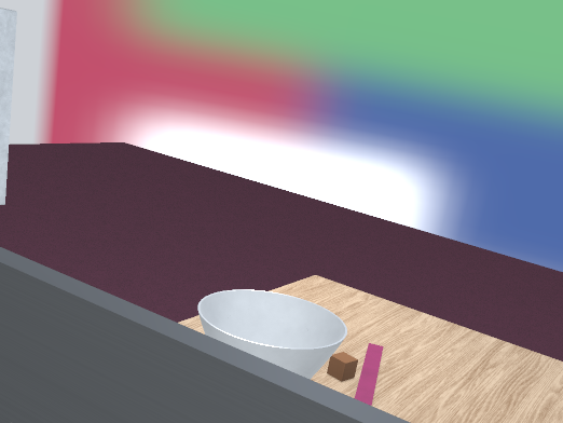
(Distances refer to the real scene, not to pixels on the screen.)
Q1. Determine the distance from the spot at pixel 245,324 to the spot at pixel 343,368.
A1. 0.17 m

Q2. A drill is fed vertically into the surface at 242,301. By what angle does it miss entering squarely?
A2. 67 degrees

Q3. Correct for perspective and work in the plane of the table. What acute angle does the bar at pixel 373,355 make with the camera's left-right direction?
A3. 78 degrees

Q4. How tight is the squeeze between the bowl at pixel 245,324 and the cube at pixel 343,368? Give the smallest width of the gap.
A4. 0.06 m

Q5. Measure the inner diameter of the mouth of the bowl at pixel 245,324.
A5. 0.21 m

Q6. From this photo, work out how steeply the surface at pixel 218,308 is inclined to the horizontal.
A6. 66 degrees

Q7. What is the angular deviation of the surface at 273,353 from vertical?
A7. 21 degrees

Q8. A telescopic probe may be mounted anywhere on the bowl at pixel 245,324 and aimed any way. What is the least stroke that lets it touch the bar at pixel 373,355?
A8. 0.07 m

